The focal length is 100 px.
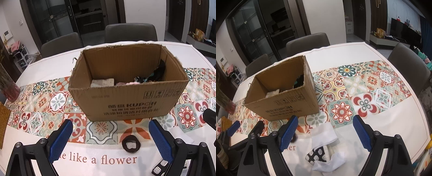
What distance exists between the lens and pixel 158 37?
50.16 inches

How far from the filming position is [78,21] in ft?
9.083

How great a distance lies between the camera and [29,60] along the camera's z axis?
55.08 inches

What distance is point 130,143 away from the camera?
227 mm

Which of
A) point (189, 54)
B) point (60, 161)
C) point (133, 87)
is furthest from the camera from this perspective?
point (189, 54)

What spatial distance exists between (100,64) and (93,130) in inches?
7.77

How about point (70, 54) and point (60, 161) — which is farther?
point (70, 54)

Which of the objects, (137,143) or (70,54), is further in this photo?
(70,54)

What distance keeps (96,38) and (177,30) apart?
2.517 metres

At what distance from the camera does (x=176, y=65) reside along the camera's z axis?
0.187 meters

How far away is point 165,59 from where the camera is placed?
0.767 feet

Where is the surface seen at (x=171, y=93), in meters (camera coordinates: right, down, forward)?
(0.125, 0.009, 0.167)

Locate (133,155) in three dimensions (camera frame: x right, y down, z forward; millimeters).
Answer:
(65, 169, 206)

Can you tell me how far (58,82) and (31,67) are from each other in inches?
20.57

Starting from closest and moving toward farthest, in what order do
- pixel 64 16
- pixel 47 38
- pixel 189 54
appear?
pixel 189 54 → pixel 64 16 → pixel 47 38

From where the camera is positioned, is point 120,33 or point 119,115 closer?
point 119,115

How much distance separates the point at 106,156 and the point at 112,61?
10.48 inches

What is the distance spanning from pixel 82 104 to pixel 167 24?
155.57 inches

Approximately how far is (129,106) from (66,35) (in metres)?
0.707

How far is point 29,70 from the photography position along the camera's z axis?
2.093 feet

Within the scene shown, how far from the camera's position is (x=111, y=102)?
0.195 m

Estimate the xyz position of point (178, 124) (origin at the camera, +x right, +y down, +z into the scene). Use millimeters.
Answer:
(211, 107, 229)

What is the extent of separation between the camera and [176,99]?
18.4 cm
